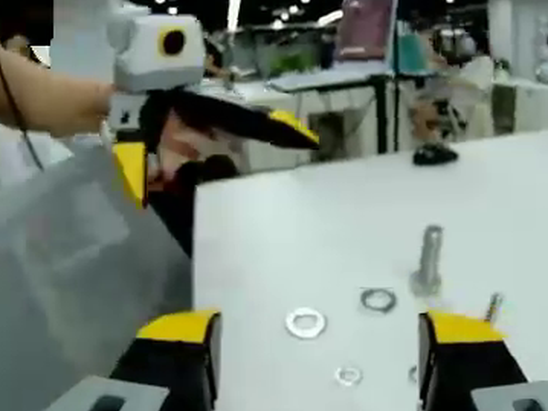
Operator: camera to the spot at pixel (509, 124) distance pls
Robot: 226.7 centimetres
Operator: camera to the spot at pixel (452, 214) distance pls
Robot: 41.5 centimetres
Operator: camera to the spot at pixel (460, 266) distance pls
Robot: 31.2 centimetres
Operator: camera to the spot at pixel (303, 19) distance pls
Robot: 392.6 centimetres
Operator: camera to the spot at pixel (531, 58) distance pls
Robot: 245.5 centimetres
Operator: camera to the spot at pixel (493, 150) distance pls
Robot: 65.5 centimetres
